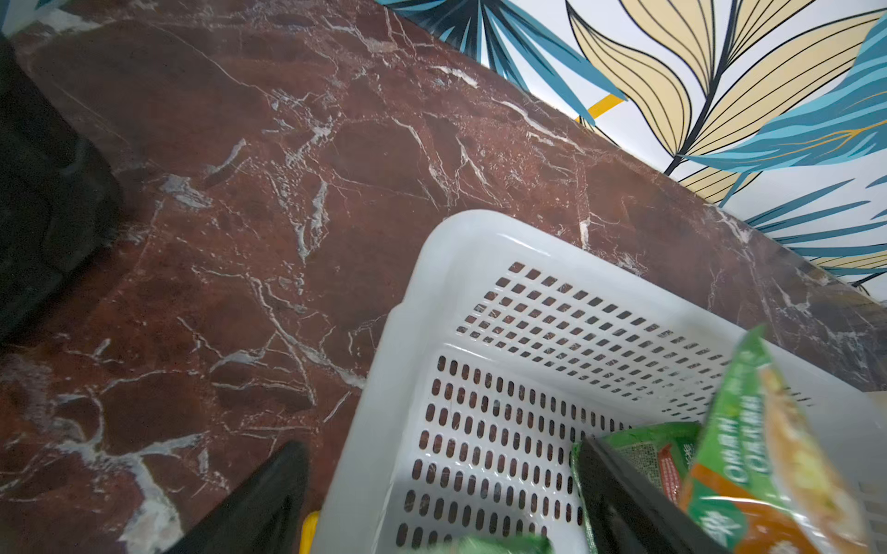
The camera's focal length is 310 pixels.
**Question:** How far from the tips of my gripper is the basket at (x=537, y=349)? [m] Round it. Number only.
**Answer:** 0.14

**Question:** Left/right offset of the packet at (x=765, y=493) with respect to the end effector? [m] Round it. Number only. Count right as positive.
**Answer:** 0.14

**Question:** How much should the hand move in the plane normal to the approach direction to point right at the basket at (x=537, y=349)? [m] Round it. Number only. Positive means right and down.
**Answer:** (0.07, 0.06)

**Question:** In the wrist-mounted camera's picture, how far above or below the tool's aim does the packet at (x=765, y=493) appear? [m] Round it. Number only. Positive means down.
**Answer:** 0.05

